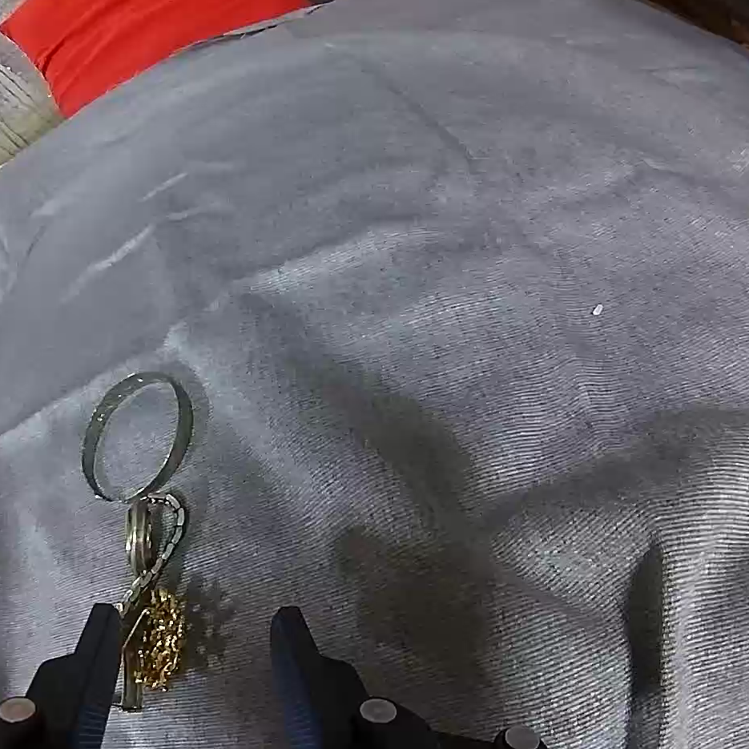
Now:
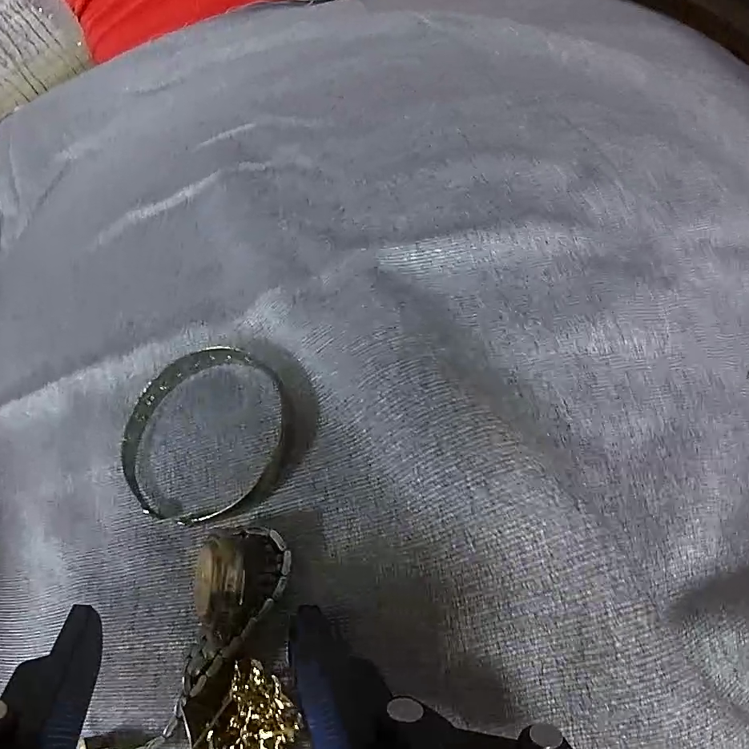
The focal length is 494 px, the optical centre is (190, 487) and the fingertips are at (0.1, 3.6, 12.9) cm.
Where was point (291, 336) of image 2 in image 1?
[190, 355]
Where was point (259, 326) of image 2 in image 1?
[173, 351]
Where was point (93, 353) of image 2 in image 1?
[64, 386]
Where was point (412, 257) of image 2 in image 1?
[275, 279]
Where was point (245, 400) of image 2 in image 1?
[161, 407]
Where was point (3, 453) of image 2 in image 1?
[4, 472]
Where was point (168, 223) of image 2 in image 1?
[117, 273]
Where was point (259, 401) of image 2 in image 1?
[169, 406]
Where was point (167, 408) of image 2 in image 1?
[114, 421]
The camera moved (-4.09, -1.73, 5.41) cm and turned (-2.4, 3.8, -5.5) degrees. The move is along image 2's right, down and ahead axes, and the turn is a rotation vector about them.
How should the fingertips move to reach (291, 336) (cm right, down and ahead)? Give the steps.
Match in image 1: (190, 355)
Lens distortion: small
With the camera's turn undone = (190, 355) rotated by (2.4, -3.8, 5.5) degrees = (171, 331)
Parallax in x = 171 - 291 = -120 px
Pixels from centre = 171 - 190 = -19 px
Depth = (focal length · move right - pixels from centre · move ahead) / parallax = (494 · (-4.09) - (-19) · 5.41) / (-120) = (-2020.46 - (-102.79)) / (-120) = -1917.67 / (-120) = 16.0 cm
Right of the camera ≈ 3.4 cm
Down from the camera ≈ -5.1 cm
Offset = (right, down, depth) - fingertips = (3.4, -5.1, 16.0) - (0.1, 3.6, 12.9) = (3.3, -8.7, 3.1) cm
Between the fingers? no
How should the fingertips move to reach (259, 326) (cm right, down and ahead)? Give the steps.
Match in image 1: (173, 351)
Lens distortion: small
With the camera's turn undone = (173, 351) rotated by (2.4, -3.8, 5.5) degrees = (154, 325)
Parallax in x = 154 - 259 = -105 px
Pixels from centre = 154 - 190 = -36 px
Depth = (focal length · move right - pixels from centre · move ahead) / parallax = (494 · (-4.09) - (-36) · 5.41) / (-105) = (-2020.46 - (-194.76)) / (-105) = -1825.7 / (-105) = 17.4 cm
Right of the camera ≈ 2.5 cm
Down from the camera ≈ -5.9 cm
Offset = (right, down, depth) - fingertips = (2.5, -5.9, 17.4) - (0.1, 3.6, 12.9) = (2.4, -9.5, 4.5) cm
Between the fingers? no
